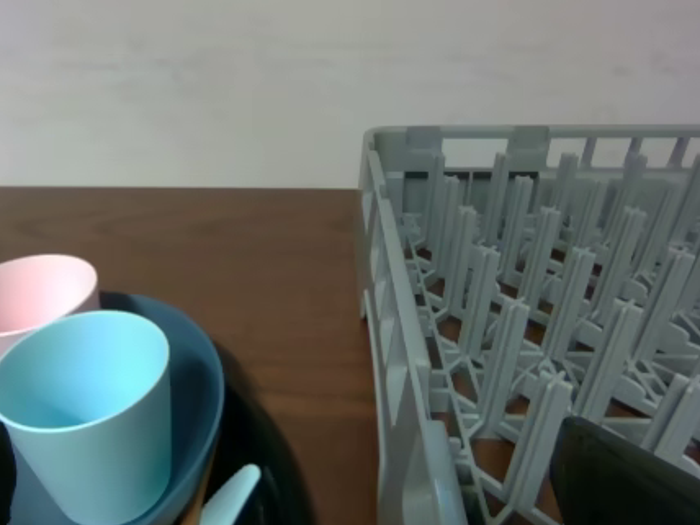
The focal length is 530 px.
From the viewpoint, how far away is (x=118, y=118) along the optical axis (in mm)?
567

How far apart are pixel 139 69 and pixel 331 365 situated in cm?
39.1

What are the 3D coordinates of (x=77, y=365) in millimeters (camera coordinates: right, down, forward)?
(-127, 48, 232)

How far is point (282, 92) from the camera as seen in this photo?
1.836 ft

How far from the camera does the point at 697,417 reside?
0.762 ft

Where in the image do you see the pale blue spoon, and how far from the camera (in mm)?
[231, 504], 241 mm

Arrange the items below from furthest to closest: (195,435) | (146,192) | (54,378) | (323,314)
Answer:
(146,192) → (323,314) → (195,435) → (54,378)

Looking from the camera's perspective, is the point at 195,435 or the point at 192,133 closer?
the point at 195,435

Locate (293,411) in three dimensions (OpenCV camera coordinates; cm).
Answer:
(-3.5, 9.1, 32.1)

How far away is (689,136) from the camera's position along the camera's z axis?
491mm

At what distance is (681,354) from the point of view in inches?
14.25

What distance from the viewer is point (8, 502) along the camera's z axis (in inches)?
3.40

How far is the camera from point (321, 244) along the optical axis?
50.5 centimetres

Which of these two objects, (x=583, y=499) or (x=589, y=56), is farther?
(x=589, y=56)

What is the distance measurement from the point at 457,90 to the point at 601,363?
1.186 feet

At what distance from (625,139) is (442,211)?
199mm

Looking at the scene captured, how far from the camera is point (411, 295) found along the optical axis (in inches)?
9.85

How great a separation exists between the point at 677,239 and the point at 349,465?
337 mm
